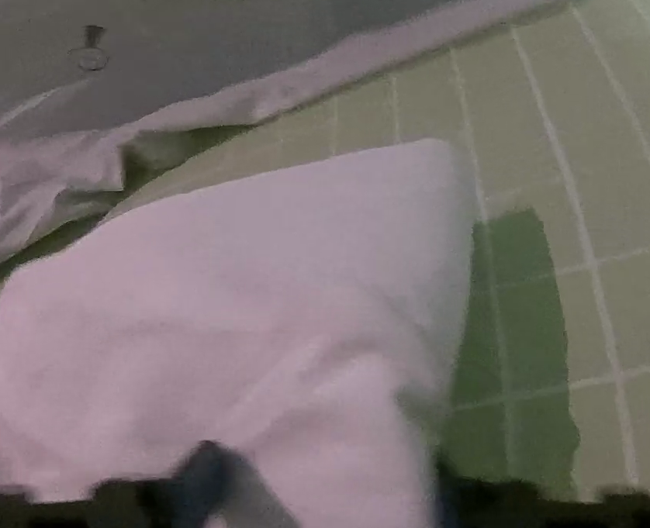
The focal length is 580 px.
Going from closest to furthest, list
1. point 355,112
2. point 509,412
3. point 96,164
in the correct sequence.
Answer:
point 509,412
point 355,112
point 96,164

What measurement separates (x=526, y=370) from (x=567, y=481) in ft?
0.142

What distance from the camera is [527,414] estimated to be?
0.180 metres

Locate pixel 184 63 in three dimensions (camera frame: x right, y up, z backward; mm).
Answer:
(-100, 146, -392)

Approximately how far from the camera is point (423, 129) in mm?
300

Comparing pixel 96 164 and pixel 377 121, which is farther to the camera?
pixel 96 164

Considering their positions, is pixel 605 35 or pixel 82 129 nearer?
pixel 605 35

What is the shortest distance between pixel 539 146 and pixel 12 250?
0.427 metres

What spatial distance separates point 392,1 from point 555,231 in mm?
211

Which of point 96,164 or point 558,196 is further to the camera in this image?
point 96,164

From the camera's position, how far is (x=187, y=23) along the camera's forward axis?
14.44 inches

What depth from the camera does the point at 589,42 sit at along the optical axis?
0.282 m

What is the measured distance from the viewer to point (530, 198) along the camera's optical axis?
233mm

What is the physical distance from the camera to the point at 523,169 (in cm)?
24.6

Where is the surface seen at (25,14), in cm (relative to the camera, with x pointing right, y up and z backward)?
(-21.9, 19.0, -36.0)

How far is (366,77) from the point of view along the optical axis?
1.183 ft

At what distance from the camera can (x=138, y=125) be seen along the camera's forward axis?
412 millimetres

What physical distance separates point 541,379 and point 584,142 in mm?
117

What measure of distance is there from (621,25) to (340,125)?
17.8cm

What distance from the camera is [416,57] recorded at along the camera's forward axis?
34.9 cm

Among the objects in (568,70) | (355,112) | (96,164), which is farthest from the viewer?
(96,164)

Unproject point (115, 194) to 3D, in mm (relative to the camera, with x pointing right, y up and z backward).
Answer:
(-163, 56, -429)
